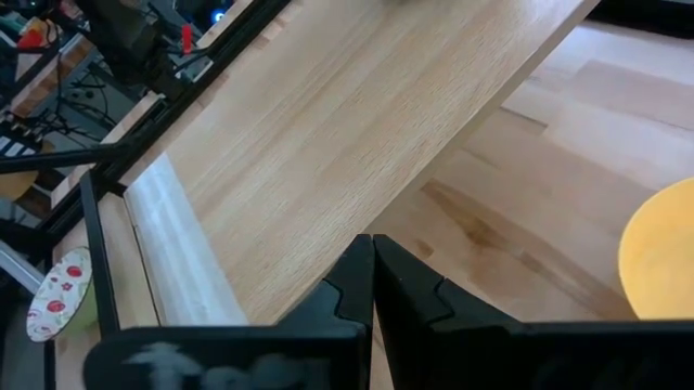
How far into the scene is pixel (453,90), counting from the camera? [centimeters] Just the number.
17.9
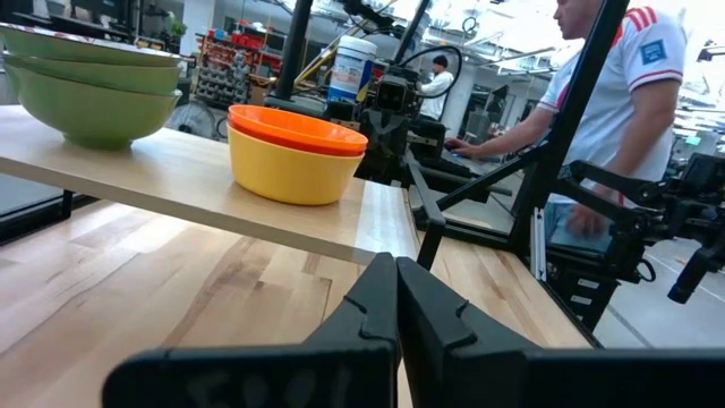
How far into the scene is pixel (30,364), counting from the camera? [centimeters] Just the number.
25.6
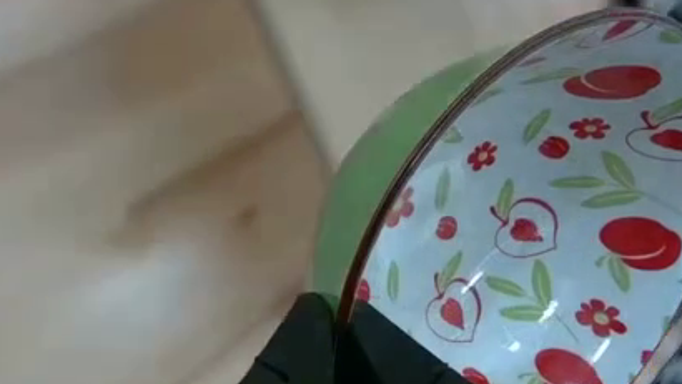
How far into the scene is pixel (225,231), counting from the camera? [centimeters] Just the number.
38.3
